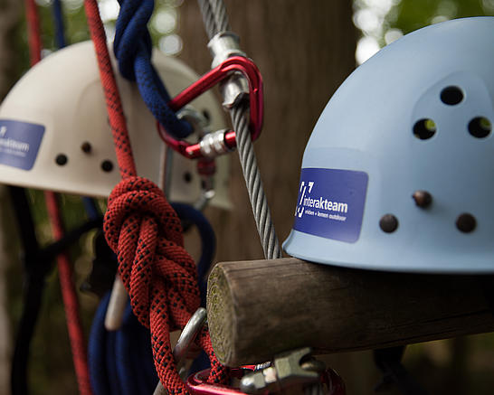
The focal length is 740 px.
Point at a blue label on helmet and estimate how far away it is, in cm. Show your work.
Pixel: (331, 203)
Edge pixels: (318, 235), (346, 170)
Span in the image = sqrt((346 - 318)^2 + (235 - 170)^2) = 71 px
Actual span ≈ 4.6 cm
Depth = focal length * actual span / span in the image = 740 * 4.6 / 71 = 47.9 cm
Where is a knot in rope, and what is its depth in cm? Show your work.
Pixel: (156, 271)
Edge pixels: (128, 177), (186, 390)
Span in the image = sqrt((186 - 128)^2 + (390 - 177)^2) = 221 px
Actual span ≈ 16.1 cm
Depth = focal length * actual span / span in the image = 740 * 16.1 / 221 = 53.9 cm
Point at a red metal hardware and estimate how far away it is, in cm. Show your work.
Pixel: (217, 389)
Edge pixels: (186, 383), (344, 383)
Span in the image = 344 - 186 = 158 px
Actual span ≈ 10.1 cm
Depth = focal length * actual span / span in the image = 740 * 10.1 / 158 = 47.3 cm
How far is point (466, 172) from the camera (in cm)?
45.1
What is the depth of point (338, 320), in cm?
44.7
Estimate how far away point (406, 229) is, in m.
0.457
